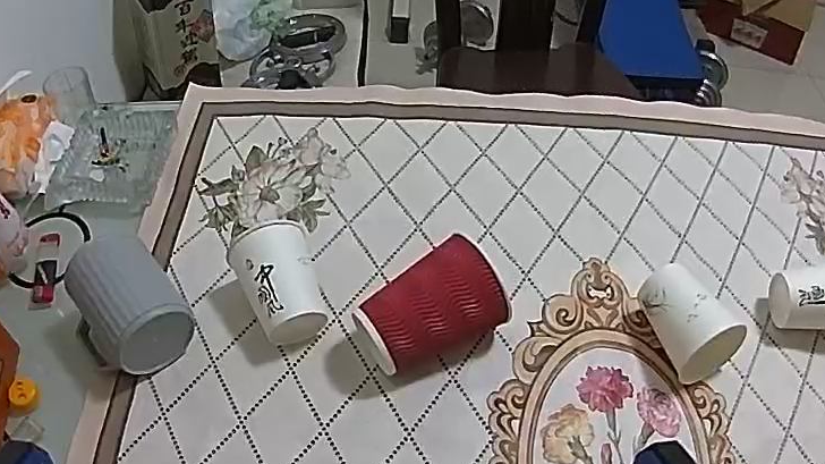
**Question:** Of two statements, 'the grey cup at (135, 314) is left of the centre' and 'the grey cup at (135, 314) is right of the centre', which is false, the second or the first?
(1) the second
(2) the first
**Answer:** (1) the second

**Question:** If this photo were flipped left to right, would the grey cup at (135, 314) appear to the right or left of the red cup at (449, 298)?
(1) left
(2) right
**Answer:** (2) right

